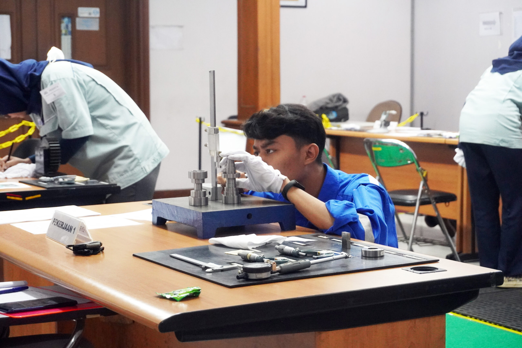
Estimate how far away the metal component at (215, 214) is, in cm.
281.6
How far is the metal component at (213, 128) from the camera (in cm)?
283.6
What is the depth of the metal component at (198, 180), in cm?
275.2
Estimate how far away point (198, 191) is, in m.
2.728
